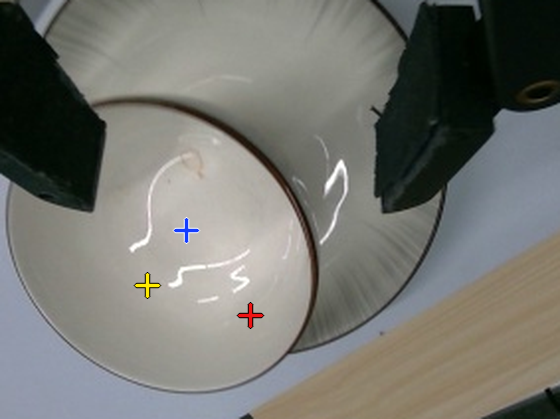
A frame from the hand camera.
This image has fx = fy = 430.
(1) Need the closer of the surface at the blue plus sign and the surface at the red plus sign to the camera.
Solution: surface at the red plus sign
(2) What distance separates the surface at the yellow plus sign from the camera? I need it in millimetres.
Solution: 189
